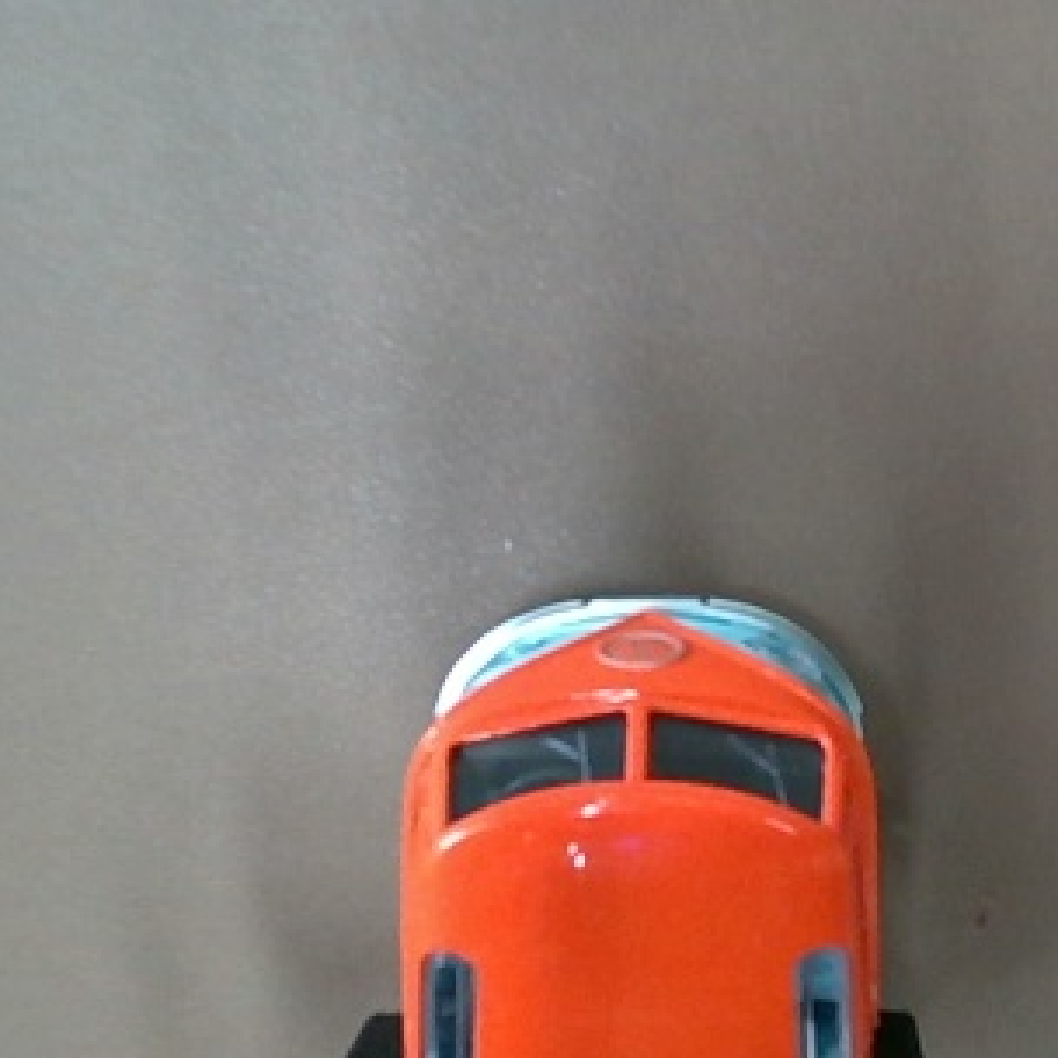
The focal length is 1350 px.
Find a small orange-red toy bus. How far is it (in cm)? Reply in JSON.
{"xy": [635, 819], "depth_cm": 11.8}
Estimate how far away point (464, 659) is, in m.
0.164
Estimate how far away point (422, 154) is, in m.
0.165
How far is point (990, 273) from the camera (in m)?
0.167
